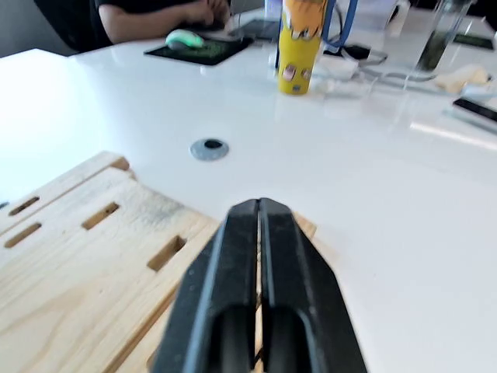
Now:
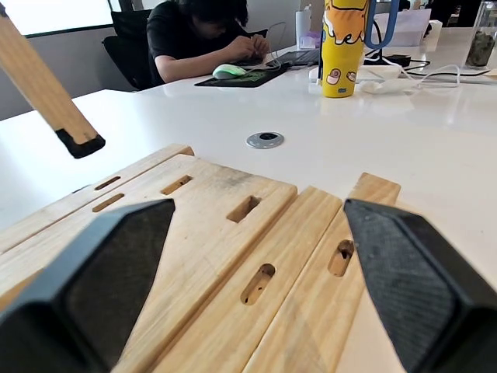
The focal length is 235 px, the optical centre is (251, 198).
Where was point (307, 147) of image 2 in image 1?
[250, 161]
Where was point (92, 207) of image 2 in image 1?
[4, 240]
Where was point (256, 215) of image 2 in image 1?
[177, 263]
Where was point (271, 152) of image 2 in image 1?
[213, 167]
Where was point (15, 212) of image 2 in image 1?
out of view
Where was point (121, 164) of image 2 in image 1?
[45, 169]
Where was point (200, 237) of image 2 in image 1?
[117, 290]
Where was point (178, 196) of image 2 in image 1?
[101, 233]
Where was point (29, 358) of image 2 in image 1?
on the gripper
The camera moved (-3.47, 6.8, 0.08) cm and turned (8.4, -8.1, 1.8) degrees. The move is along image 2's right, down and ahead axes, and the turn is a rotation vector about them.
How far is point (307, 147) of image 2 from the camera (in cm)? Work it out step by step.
In image 1: (250, 161)
Lens distortion: small
Corrected for the turn = (250, 161) rotated by (-8.4, 8.1, -1.8) degrees = (283, 195)
Parallax in y = 195 − 147 = 48 px
Pixels from centre = 195 − 198 = -3 px
Depth = (focal length × move down − pixels from centre × move ahead) / parallax = (235 × 6.8 − (-3) × 0.08) / 48 = (1598 − (-0.24)) / 48 = 1598.24 / 48 = 33.3 cm
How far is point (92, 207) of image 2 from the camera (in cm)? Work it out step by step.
In image 1: (4, 240)
Lens distortion: small
Corrected for the turn = (4, 240) rotated by (-8.4, 8.1, -1.8) degrees = (60, 276)
Parallax in y = 276 − 207 = 69 px
Pixels from centre = 276 − 198 = 78 px
Depth = (focal length × move down − pixels from centre × move ahead) / parallax = (235 × 6.8 − 78 × 0.08) / 69 = (1598 − 6.24) / 69 = 1591.76 / 69 = 23.1 cm
